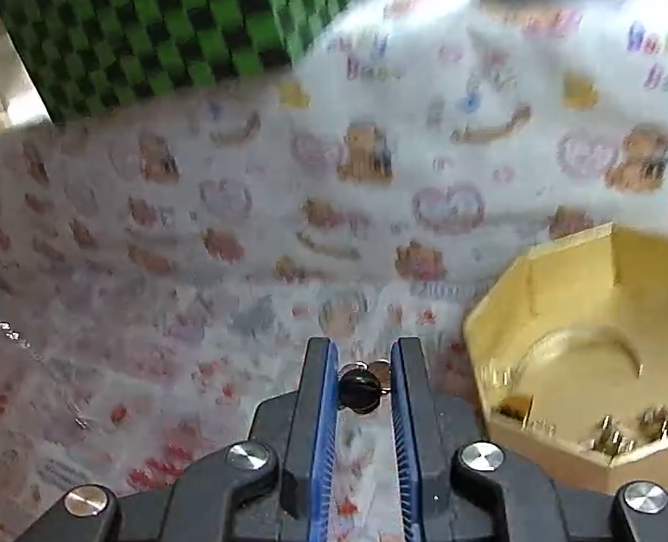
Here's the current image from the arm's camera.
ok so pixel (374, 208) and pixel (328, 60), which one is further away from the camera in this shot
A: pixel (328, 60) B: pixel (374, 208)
B
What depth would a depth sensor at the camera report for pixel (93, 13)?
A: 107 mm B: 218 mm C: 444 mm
B
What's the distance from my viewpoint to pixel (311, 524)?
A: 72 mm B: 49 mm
A
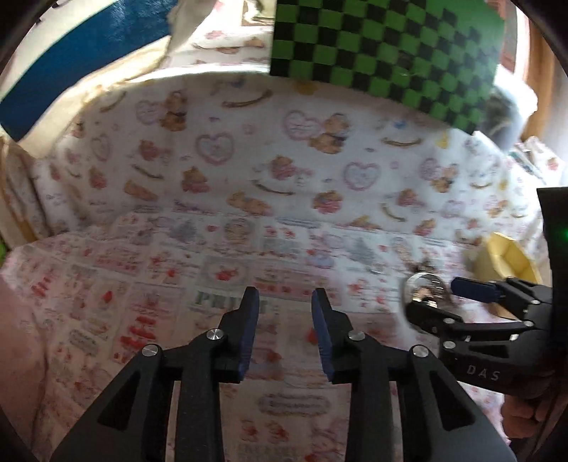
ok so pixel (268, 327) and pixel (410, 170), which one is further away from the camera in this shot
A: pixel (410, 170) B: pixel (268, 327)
A
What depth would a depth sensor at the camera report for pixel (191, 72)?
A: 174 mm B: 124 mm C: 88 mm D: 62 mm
B
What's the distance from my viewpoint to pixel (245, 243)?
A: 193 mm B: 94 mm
A
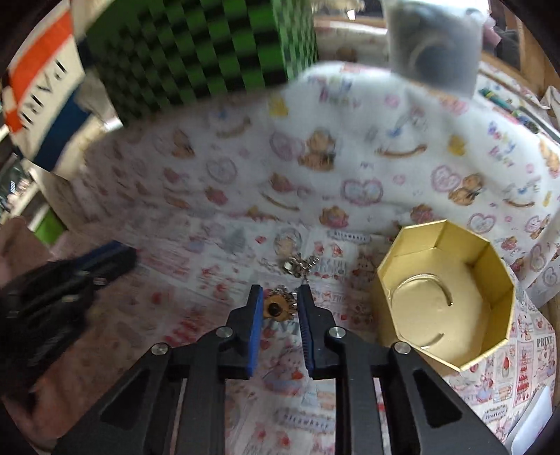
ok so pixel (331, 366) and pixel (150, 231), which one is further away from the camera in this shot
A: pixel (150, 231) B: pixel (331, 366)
A
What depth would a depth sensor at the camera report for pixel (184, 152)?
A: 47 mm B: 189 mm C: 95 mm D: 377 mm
B
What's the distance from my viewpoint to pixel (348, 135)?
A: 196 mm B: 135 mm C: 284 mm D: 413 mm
B
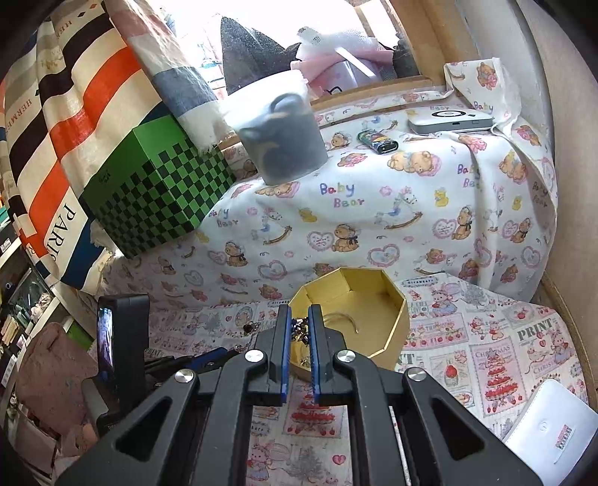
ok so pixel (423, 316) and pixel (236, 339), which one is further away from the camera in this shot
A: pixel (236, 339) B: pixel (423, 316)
A
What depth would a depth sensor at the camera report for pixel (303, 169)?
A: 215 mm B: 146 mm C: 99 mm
A
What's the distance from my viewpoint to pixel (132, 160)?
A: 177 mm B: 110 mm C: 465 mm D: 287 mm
A
